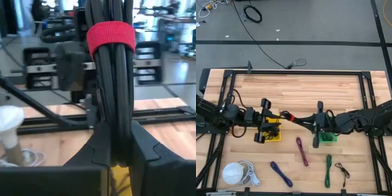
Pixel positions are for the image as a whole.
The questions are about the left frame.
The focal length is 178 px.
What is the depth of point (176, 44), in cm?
482.2
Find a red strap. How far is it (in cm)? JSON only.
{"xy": [110, 35], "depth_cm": 9.7}
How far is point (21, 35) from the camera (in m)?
4.902
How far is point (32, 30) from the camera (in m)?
4.842
